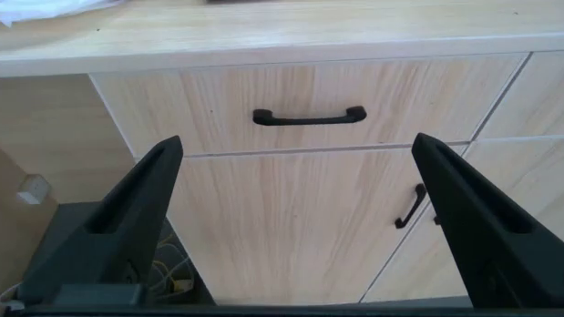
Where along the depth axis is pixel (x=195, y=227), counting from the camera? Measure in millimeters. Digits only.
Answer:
577
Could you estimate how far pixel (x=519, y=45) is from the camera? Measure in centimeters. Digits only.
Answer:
33.4
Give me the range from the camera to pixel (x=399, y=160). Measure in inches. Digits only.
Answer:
18.8
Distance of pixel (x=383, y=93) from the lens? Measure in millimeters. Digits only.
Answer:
363
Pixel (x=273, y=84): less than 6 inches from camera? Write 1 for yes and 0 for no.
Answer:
0
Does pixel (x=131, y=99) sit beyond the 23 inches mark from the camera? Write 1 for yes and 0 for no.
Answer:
0
